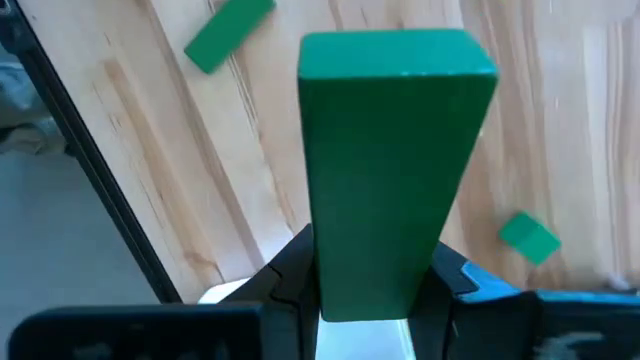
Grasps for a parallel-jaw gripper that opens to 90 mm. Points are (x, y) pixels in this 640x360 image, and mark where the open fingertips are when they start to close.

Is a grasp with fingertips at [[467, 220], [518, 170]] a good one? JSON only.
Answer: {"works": false, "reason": "misses"}

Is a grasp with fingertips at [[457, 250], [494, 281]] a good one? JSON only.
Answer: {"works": false, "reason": "misses"}

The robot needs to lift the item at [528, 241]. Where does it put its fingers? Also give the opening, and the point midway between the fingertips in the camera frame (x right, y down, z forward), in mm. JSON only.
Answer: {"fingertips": [[504, 259], [549, 209]], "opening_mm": 61, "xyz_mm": [186, 50, 298]}

